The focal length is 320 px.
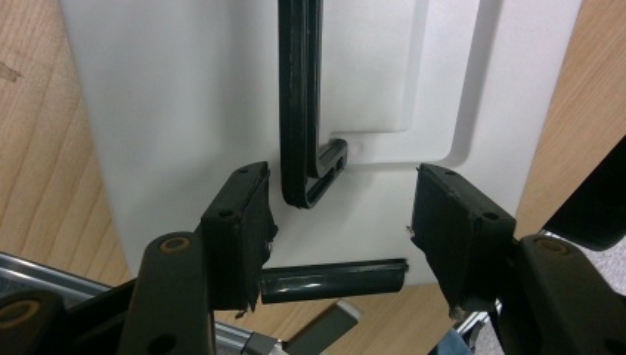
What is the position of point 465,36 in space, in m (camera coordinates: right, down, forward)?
(0.067, -0.062, 0.139)

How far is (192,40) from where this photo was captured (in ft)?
0.387

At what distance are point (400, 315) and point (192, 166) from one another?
5.95 inches

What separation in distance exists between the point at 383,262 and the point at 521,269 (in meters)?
0.087

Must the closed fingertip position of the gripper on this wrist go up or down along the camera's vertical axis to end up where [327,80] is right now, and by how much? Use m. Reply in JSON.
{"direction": "up", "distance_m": 0.048}

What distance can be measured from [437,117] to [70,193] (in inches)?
6.60

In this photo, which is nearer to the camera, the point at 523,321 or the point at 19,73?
the point at 523,321

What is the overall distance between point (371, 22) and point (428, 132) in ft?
0.184

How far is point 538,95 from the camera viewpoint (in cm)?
13.4

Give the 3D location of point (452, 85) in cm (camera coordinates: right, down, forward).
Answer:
(6.3, -4.2, 14.5)

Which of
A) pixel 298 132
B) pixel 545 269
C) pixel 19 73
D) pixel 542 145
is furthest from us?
pixel 542 145

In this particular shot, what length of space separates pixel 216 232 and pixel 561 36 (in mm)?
151

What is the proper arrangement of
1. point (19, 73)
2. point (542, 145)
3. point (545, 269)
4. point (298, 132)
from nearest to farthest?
point (545, 269) < point (298, 132) < point (19, 73) < point (542, 145)

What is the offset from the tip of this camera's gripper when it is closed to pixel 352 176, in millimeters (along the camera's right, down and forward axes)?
(8, -8, 28)

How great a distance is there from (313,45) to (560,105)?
155mm

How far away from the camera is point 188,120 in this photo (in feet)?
0.419

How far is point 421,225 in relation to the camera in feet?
0.321

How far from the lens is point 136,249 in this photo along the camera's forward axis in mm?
140

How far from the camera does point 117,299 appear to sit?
0.218 feet

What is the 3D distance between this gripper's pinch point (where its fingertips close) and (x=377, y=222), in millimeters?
41

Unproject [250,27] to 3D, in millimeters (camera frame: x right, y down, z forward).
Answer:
(-23, -56, 119)

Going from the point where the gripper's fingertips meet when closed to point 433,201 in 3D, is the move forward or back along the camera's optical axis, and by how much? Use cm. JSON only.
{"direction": "back", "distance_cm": 2.3}

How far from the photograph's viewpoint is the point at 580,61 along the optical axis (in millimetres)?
152

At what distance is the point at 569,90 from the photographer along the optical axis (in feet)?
0.515

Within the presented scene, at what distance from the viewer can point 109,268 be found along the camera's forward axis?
0.506 feet

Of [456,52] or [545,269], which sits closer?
[545,269]

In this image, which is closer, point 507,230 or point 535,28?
point 507,230
